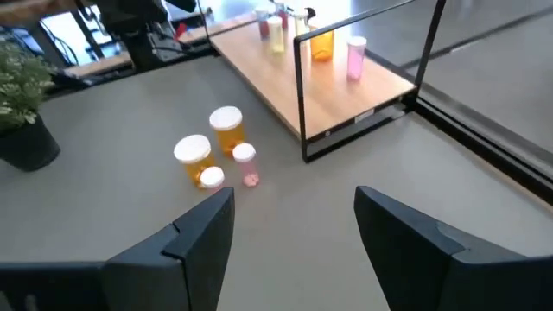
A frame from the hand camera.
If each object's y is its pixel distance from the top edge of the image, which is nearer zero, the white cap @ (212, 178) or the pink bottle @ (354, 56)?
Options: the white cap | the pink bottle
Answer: the pink bottle
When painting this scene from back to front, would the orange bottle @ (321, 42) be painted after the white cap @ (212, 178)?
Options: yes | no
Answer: no
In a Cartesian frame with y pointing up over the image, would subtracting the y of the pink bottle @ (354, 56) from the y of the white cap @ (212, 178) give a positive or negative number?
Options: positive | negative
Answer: negative
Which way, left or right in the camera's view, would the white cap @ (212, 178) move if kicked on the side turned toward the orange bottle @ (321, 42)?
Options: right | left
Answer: left
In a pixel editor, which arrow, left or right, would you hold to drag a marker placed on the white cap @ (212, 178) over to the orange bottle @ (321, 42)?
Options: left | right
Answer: right
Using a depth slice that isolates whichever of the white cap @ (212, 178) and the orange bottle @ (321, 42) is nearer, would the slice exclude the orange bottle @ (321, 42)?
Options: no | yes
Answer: yes
